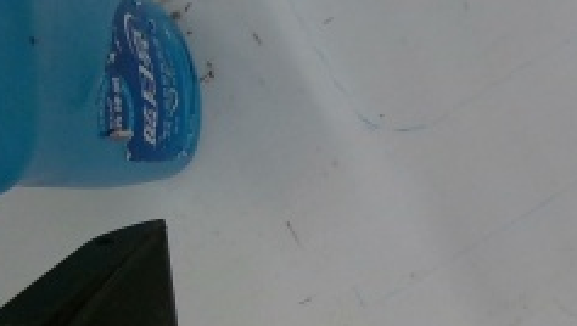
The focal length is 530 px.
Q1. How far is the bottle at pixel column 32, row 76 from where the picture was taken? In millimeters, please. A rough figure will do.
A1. 155 millimeters

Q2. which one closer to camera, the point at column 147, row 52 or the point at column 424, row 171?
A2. the point at column 147, row 52

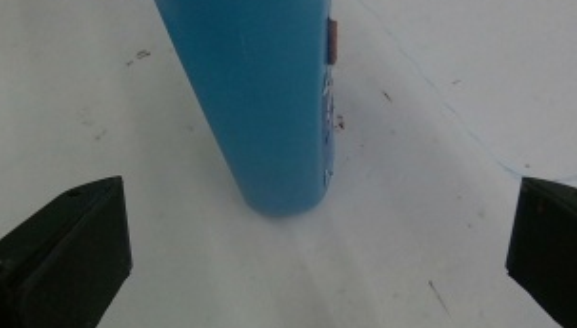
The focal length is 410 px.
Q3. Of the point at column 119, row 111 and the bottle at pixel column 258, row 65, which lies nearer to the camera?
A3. the bottle at pixel column 258, row 65

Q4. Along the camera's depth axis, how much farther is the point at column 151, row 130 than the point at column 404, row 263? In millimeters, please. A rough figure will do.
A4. 41 millimeters

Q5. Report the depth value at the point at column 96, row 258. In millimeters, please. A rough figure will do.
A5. 79 millimeters

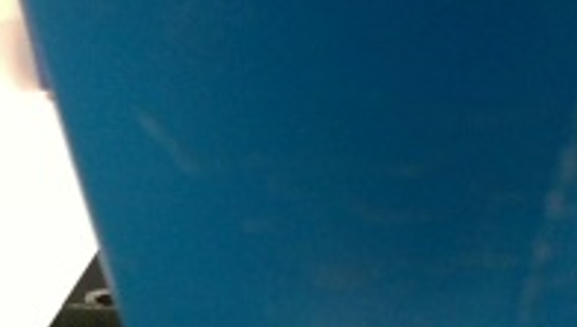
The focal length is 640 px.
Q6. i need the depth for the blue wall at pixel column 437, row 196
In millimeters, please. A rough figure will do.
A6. 42 millimeters

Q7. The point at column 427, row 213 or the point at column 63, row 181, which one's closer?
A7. the point at column 427, row 213

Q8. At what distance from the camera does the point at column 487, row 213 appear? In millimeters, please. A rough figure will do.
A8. 42 millimeters

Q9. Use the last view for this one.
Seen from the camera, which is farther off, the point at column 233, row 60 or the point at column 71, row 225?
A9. the point at column 71, row 225

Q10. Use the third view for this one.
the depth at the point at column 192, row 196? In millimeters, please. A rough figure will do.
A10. 45 millimeters

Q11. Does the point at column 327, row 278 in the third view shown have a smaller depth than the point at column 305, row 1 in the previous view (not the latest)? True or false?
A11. true

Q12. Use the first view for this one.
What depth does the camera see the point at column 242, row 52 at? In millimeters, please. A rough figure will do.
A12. 294 millimeters

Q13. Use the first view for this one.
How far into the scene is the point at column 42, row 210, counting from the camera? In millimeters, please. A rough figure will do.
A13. 309 millimeters

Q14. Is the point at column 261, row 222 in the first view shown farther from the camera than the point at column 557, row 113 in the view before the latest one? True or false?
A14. true

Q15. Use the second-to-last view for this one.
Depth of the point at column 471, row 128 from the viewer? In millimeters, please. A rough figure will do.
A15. 216 millimeters

